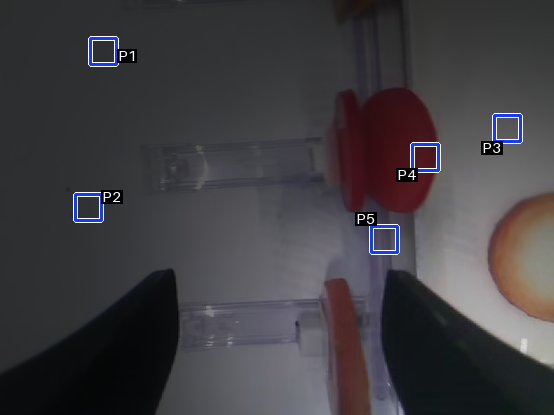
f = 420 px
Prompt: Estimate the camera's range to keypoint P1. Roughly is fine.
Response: 32 cm

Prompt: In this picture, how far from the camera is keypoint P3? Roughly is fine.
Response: 32 cm

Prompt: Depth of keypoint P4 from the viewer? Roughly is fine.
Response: 25 cm

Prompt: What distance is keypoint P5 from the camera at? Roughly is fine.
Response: 33 cm

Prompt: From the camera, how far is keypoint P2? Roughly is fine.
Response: 33 cm

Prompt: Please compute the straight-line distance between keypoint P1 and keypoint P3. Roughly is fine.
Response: 31 cm

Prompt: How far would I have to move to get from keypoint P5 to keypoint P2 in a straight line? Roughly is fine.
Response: 23 cm

